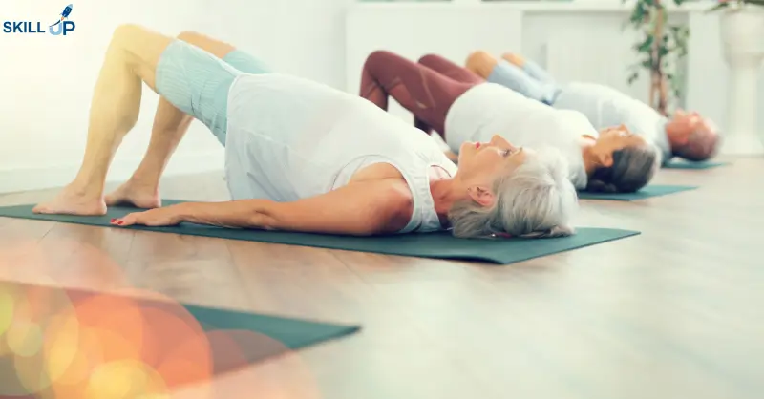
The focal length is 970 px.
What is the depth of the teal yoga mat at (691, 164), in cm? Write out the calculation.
Endpoints: (667, 162), (727, 164)
True span ≈ 35.3 cm
Span in the image = √((727 - 667)² + (164 - 162)²) = 60 px
Depth = focal length · true span / span in the image = 970 · 35.3 / 60 = 570.7 cm
